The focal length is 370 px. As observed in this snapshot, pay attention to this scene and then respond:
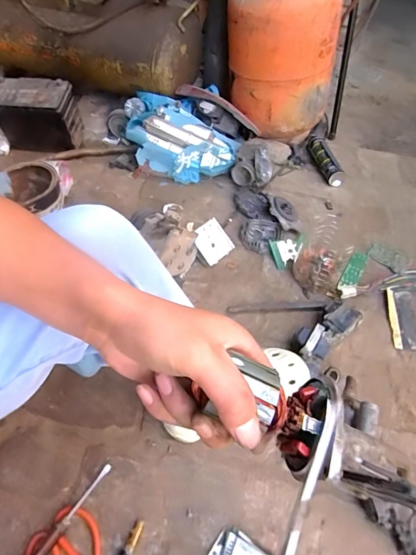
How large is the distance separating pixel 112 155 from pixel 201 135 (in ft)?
0.94

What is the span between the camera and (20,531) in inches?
24.06

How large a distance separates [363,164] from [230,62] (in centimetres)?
52.6

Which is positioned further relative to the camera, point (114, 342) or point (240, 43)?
point (240, 43)

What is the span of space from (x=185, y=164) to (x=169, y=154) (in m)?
0.06

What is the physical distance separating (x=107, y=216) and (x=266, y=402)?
0.24m

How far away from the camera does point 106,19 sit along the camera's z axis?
98.5cm

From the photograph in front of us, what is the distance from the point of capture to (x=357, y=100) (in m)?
1.41

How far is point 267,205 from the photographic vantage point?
1.04 metres

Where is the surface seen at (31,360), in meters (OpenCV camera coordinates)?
(-0.170, 0.075, 0.356)

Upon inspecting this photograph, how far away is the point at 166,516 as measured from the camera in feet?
2.12

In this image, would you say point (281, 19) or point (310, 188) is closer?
point (281, 19)

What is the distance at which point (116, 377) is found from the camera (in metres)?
0.75

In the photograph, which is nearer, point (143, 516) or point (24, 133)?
point (143, 516)

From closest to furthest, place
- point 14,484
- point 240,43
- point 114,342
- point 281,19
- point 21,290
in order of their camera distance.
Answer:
point 114,342 → point 21,290 → point 14,484 → point 281,19 → point 240,43

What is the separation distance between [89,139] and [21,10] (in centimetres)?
44.3

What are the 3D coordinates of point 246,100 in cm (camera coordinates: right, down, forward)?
(11.5, -54.8, 109.6)

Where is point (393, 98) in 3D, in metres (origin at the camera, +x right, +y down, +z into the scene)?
(0.671, -0.668, 1.371)

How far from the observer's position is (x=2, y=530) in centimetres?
61.0

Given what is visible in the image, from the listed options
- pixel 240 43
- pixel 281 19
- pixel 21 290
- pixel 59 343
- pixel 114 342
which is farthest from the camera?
pixel 240 43

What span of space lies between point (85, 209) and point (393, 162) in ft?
3.65

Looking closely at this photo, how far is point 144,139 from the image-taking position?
3.361 ft

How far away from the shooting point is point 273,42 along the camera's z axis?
938 millimetres
